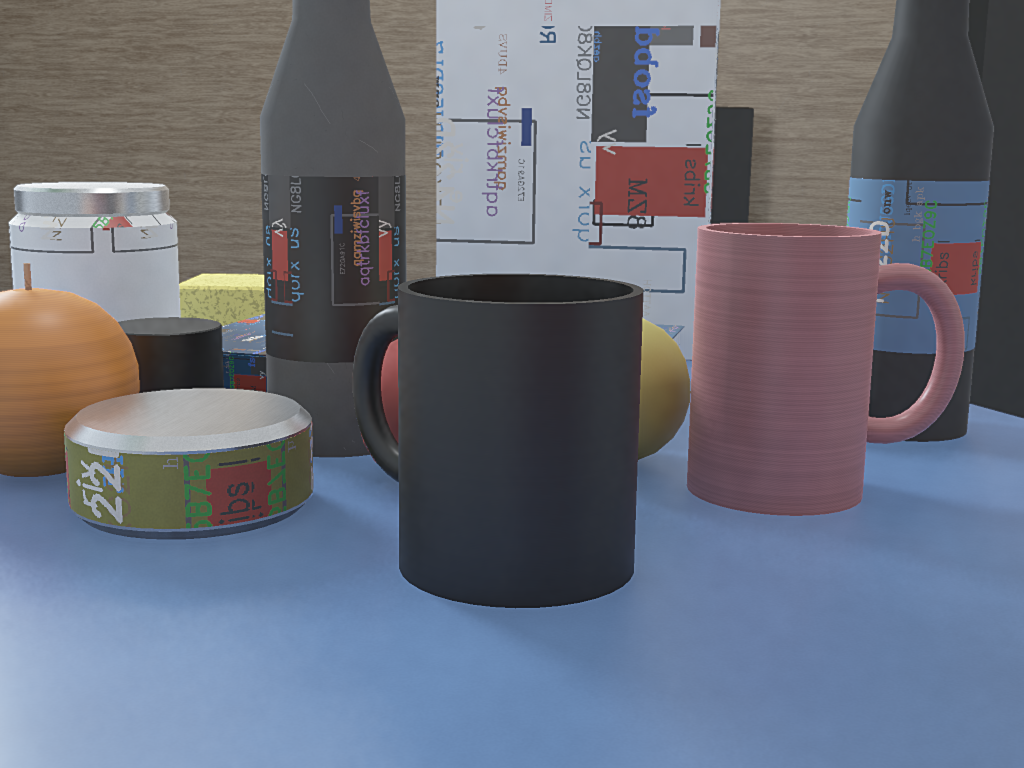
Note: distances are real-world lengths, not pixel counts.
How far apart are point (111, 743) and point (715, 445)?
24.8cm

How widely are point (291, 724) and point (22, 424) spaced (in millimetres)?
215

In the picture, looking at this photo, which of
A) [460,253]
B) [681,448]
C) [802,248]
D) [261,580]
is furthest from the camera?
[460,253]

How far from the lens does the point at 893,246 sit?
0.542m

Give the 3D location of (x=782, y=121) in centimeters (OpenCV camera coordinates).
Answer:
(69.8, -67.7, 319.9)

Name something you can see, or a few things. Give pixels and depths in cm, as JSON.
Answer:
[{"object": "can", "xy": [189, 462], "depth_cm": 40.2}]

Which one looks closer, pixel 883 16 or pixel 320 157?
pixel 320 157

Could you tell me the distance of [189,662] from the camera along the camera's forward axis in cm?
31.6

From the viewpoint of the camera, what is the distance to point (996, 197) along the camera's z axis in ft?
7.012

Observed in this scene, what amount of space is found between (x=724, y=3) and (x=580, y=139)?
2635mm

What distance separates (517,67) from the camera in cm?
72.9

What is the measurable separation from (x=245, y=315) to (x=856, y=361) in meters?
0.456

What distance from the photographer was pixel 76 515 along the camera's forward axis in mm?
421

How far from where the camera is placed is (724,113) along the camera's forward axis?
3037 mm

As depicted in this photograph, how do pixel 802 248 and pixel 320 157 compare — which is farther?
pixel 320 157

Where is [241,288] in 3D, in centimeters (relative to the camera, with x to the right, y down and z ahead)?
(-17.2, -6.1, 78.7)

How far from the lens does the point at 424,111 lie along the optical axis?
11.248 ft

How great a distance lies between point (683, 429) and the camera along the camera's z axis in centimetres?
57.2
